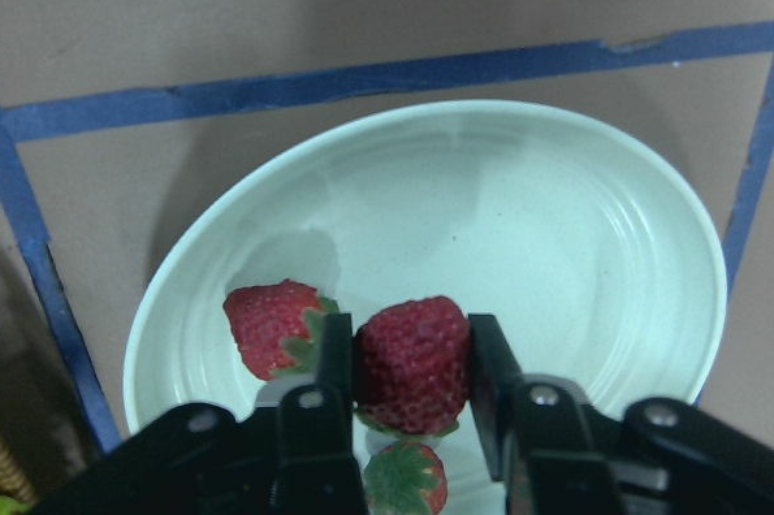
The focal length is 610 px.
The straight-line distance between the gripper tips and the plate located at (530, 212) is 62 mm.
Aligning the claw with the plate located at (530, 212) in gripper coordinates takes 39 mm right and 27 mm up.
